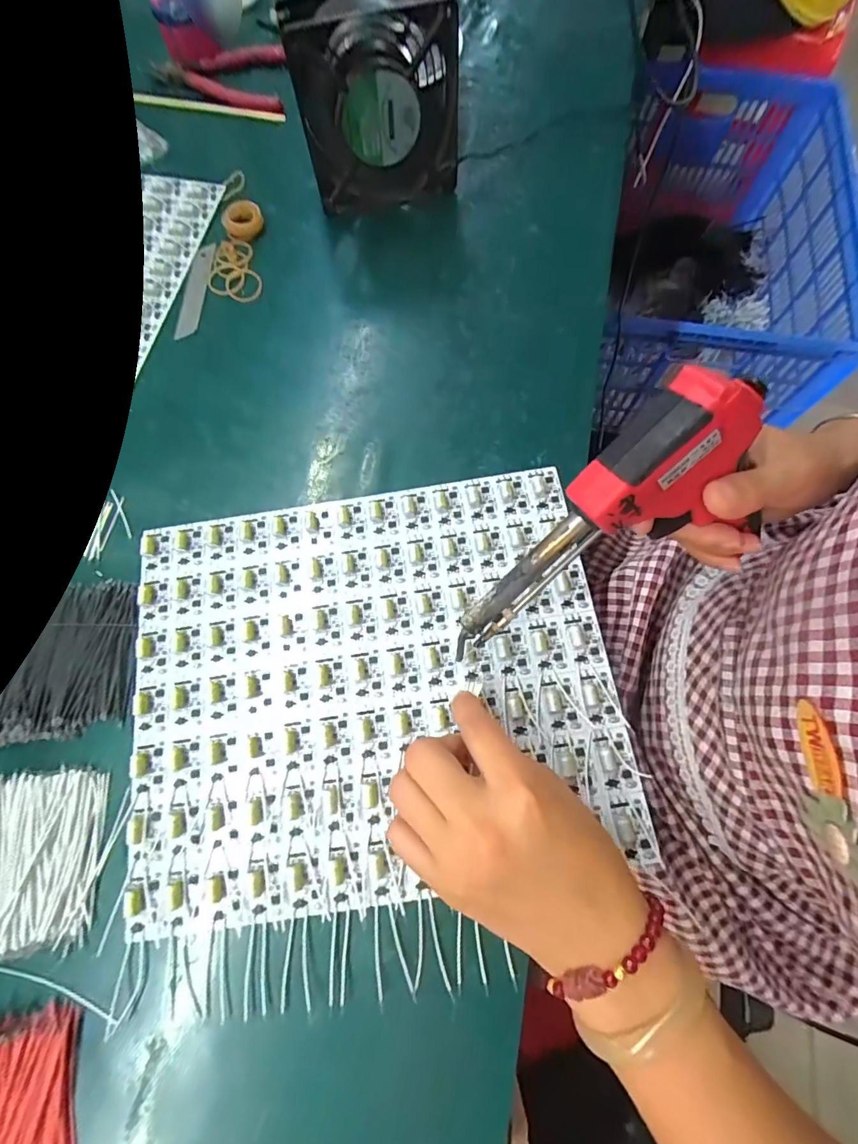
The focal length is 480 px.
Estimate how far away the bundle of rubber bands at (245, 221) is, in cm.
41.9
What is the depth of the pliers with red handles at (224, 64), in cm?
47.5
